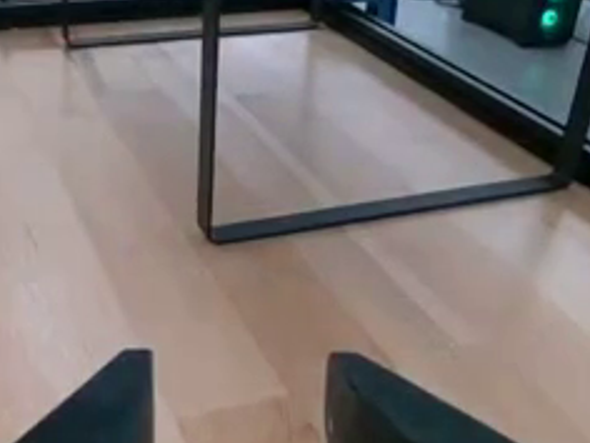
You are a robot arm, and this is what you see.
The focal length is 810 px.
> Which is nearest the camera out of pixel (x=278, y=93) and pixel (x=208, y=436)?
That's pixel (x=208, y=436).
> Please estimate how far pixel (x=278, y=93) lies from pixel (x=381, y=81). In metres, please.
Somewhere around 0.085 metres.
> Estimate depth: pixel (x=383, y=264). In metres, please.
Close to 0.405 metres.
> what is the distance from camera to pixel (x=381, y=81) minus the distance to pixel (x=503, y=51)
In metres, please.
Around -2.759 metres, I think.
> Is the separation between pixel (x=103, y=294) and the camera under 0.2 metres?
Nope.
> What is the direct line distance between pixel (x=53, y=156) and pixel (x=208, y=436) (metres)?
Estimated: 0.243 metres.
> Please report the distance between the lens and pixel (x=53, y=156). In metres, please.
I'd say 0.470 metres.
